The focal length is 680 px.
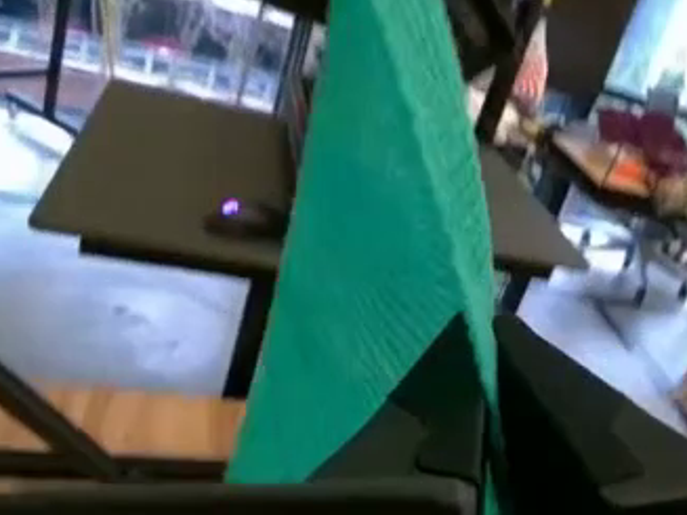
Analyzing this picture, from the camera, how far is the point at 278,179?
1.135 m

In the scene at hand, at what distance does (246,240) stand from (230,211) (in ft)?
0.172

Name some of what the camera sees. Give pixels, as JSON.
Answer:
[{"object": "strip", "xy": [372, 202]}]

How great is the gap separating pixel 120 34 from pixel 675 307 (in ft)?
9.976

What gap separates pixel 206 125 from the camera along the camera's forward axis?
4.172 ft

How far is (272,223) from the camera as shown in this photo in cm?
98.7

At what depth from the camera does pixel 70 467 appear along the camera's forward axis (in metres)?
0.722

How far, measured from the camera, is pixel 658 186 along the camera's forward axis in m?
2.182

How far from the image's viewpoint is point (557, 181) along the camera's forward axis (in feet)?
8.342

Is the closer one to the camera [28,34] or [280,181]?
[280,181]

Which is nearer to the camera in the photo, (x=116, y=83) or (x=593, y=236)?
(x=116, y=83)

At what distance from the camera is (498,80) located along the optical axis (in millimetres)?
1381

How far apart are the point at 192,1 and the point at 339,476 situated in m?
3.397

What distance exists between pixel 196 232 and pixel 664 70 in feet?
10.733

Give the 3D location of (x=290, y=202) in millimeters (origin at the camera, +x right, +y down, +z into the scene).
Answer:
(-79, -87, 1077)

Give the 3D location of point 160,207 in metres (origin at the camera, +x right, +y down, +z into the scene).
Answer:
(-0.255, -0.073, 0.993)

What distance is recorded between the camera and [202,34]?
322.7 centimetres

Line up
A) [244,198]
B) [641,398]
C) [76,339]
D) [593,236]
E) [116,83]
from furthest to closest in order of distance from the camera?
[593,236] > [641,398] > [76,339] > [116,83] > [244,198]
